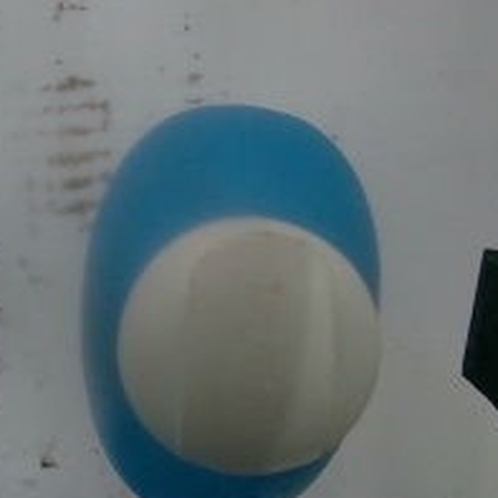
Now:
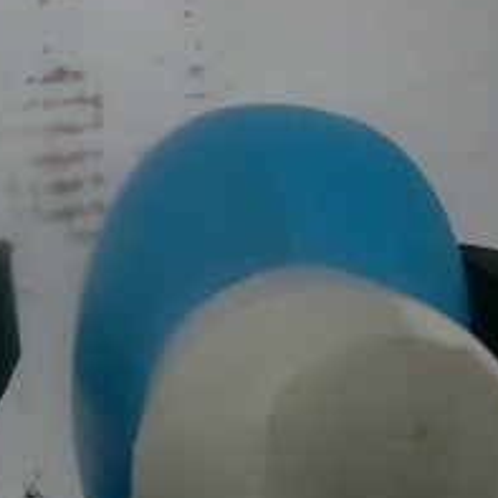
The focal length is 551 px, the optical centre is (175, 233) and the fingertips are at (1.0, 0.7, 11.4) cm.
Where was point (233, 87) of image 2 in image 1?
[227, 93]
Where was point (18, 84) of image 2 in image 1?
[35, 92]
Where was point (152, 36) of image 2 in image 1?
[155, 48]
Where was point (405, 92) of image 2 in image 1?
[381, 96]
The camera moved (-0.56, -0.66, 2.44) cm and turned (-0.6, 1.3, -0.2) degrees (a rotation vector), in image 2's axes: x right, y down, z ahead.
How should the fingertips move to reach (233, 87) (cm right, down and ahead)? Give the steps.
Same point in image 1: (227, 93)
Lens distortion: small
With the camera's turn undone = (227, 93) rotated by (0.6, -1.3, 0.2) degrees = (215, 87)
Shift in x = 215 - 233 = -18 px
Pixels from centre = 215 - 175 = 40 px
Depth = (focal length * move right - pixels from centre * move ahead) / shift = (551 * (-0.56) - 40 * 2.44) / (-18) = (-308.56 - 97.6) / (-18) = -406.16 / (-18) = 22.6 cm
Right of the camera = (x - centre x) * depth / focal length = (233 - 175) * 22.6 / 551 = 2.4 cm
Down from the camera = (y - centre y) * depth / focal length = (87 - 233) * 22.6 / 551 = -6.0 cm
Offset = (right, down, depth) - fingertips = (2.4, -6.0, 22.6) - (1.0, 0.7, 11.4) = (1.4, -6.7, 11.2) cm
Is that point where the fingertips would close? no
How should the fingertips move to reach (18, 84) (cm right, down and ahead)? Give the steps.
Same point in image 1: (35, 92)
Lens distortion: small
With the camera's turn undone = (35, 92) rotated by (0.6, -1.3, 0.2) degrees = (22, 84)
Shift in x = 22 - 18 = 4 px, too small to triangulate
Depth by eye ~ 22.4 cm
Right of the camera = (x - centre x) * depth / focal length = (18 - 175) * 22.4 / 551 = -6.4 cm
Down from the camera = (y - centre y) * depth / focal length = (84 - 233) * 22.4 / 551 = -6.1 cm
Offset = (right, down, depth) - fingertips = (-6.4, -6.1, 22.4) - (1.0, 0.7, 11.4) = (-7.4, -6.8, 11.0) cm
Is that point where the fingertips would close? no
